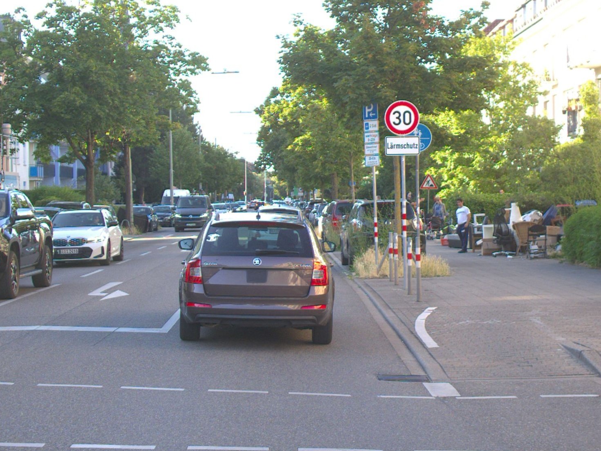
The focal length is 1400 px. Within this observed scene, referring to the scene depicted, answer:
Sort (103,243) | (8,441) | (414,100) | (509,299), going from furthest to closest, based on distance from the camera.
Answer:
1. (103,243)
2. (414,100)
3. (509,299)
4. (8,441)

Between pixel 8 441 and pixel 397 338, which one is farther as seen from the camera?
pixel 397 338

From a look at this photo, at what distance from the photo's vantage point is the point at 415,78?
30.8m

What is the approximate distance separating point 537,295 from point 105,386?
1168 cm

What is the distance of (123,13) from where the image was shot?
176 ft

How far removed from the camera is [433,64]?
2916 centimetres

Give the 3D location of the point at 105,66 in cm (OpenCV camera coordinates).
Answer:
(-739, -600, 5295)

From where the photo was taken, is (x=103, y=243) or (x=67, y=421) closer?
(x=67, y=421)

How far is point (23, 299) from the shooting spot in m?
21.8

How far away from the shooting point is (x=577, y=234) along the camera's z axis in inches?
1237

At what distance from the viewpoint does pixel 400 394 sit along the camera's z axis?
477 inches

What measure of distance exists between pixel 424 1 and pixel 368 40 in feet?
5.36

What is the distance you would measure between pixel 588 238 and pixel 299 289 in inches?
675

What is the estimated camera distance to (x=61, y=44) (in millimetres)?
57170

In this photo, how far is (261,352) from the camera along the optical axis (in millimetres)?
14966

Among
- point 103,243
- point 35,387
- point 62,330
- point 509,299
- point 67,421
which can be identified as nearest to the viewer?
point 67,421

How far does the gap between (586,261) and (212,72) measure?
3056 cm

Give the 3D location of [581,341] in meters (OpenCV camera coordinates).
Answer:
(3.12, 1.27, 15.56)

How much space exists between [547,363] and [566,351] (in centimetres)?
56

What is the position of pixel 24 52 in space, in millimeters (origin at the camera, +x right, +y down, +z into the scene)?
(-10930, -6802, 55207)

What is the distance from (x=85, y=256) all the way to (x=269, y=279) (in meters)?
20.7

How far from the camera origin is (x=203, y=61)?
187 feet
